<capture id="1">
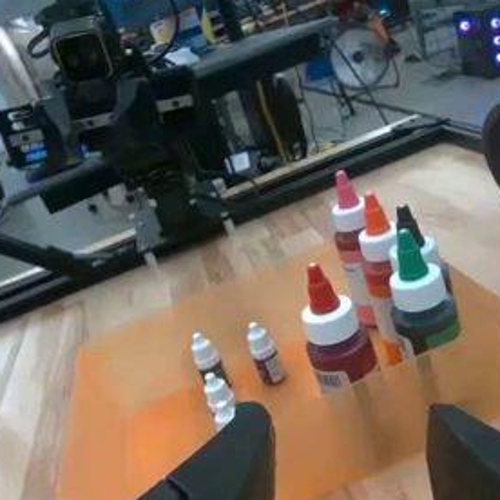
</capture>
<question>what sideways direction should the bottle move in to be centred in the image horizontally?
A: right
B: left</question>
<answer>B</answer>
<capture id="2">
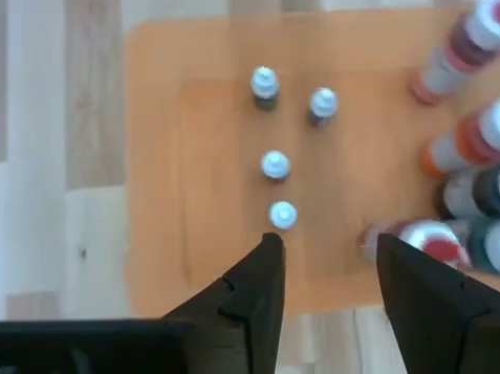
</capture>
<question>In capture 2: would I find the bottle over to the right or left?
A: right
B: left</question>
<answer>A</answer>
